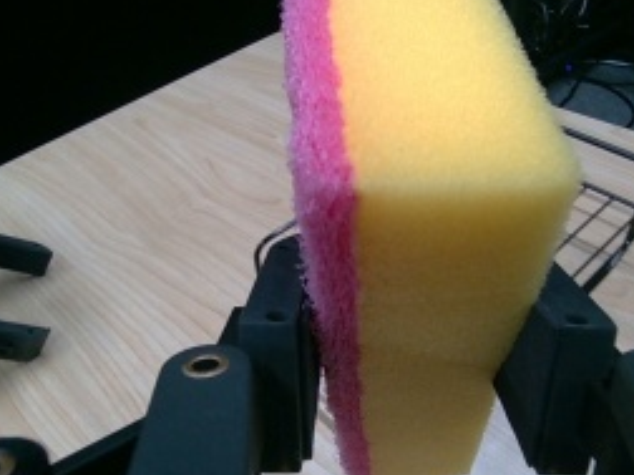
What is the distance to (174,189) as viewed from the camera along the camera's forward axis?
454 millimetres

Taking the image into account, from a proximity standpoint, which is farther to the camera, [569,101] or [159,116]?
[569,101]

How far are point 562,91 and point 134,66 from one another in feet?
4.75

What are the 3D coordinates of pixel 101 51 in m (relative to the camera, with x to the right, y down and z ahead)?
(-0.283, -0.246, 0.757)

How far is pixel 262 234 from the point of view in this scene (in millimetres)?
397

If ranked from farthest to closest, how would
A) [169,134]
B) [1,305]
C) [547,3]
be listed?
[547,3]
[169,134]
[1,305]

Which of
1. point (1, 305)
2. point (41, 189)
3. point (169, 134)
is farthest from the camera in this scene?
point (169, 134)

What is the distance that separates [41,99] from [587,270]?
0.68m

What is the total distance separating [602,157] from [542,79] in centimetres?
142.3

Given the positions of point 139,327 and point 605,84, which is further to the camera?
point 605,84

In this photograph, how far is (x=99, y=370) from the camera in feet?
1.07

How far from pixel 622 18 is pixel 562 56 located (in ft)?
1.00

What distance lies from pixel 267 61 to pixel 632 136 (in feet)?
1.24

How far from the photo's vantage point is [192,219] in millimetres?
420

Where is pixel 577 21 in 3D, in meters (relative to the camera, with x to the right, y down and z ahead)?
(0.807, -0.670, 1.657)

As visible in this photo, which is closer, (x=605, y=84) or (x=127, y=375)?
(x=127, y=375)

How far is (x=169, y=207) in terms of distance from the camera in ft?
1.44

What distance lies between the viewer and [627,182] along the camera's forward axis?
1.251ft

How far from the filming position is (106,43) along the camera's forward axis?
75.7 centimetres

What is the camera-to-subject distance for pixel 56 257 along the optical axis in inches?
16.17

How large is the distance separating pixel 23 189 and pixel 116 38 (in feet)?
1.19

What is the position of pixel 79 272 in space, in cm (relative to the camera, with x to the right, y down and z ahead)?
(-16.5, 2.5, 39.5)

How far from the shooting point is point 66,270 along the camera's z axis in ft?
1.31
